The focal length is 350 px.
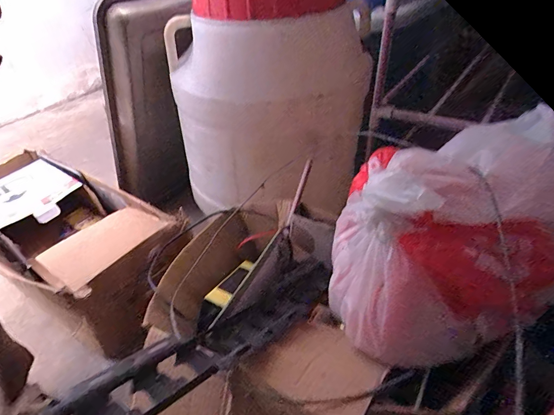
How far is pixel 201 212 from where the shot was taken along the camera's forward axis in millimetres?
788

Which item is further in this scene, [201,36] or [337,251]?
[201,36]

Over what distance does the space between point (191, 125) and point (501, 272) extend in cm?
51.4

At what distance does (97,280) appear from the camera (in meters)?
0.586

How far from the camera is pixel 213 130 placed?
614mm

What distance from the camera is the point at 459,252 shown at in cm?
33.8

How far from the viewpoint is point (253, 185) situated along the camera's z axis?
0.632 metres

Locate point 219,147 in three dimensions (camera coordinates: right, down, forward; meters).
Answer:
(-0.106, -0.109, 0.622)

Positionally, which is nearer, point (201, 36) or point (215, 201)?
point (201, 36)

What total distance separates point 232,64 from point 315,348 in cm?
43.0

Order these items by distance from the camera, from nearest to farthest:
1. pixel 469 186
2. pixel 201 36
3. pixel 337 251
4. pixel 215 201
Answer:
pixel 469 186, pixel 337 251, pixel 201 36, pixel 215 201

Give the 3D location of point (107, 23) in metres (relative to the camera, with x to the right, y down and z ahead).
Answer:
(-0.305, -0.330, 0.599)

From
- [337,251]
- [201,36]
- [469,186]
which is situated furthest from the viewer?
[201,36]

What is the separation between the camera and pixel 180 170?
778 mm

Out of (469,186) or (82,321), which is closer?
(469,186)

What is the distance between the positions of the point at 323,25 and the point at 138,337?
66.8 cm

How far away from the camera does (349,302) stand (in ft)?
1.302

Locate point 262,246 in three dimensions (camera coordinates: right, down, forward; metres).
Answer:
(-0.028, 0.069, 0.624)

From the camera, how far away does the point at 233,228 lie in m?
0.650

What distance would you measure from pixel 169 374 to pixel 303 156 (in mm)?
377

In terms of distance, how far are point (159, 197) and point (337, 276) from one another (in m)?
0.545

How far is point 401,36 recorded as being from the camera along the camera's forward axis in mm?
438

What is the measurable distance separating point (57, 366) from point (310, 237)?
1.905 ft
